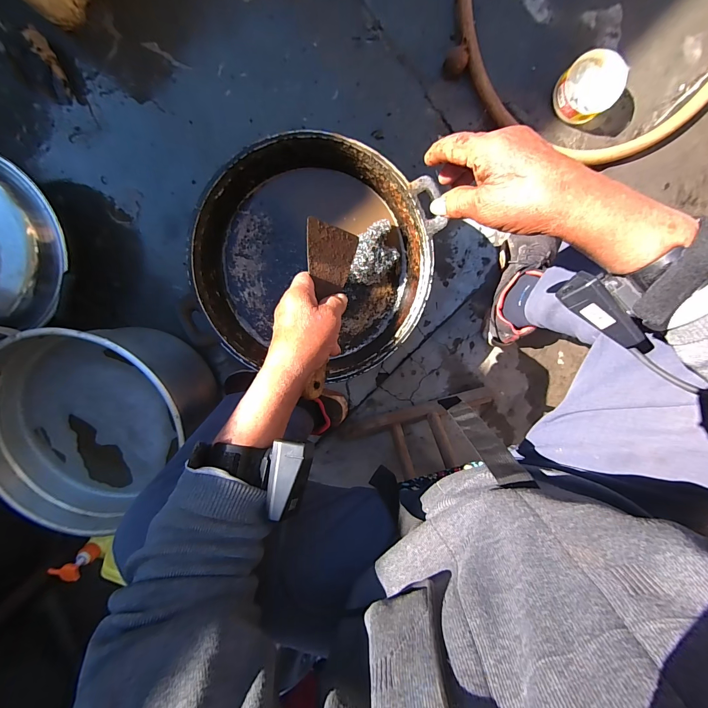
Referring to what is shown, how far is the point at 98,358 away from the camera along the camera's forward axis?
2.015ft

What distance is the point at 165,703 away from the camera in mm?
182

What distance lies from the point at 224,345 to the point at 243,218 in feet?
0.752

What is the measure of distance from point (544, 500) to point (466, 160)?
0.909ft

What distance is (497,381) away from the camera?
2.473ft

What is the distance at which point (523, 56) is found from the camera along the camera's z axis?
65.6 cm

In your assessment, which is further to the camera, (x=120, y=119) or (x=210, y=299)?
(x=120, y=119)

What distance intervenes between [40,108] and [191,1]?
380 millimetres

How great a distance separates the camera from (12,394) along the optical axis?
609 millimetres

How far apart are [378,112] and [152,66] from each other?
18.30 inches

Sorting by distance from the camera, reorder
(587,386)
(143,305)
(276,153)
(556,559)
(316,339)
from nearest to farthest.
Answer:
(556,559) → (316,339) → (587,386) → (276,153) → (143,305)

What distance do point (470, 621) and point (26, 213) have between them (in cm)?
85.6

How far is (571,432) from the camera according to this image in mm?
381

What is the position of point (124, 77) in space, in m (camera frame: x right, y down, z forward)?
(-0.467, -0.563, 0.668)

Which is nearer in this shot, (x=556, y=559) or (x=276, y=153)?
(x=556, y=559)

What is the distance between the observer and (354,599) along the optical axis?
302 millimetres

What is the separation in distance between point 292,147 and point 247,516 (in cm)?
52.0

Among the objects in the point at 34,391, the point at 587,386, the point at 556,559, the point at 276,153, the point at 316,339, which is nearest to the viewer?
the point at 556,559

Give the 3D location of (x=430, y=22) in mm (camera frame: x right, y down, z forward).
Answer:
(150, -652, 646)

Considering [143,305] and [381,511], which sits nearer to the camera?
[381,511]

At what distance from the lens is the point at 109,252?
2.379ft

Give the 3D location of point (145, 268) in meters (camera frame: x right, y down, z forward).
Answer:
(-0.469, -0.193, 0.739)

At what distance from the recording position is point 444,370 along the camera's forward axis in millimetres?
751
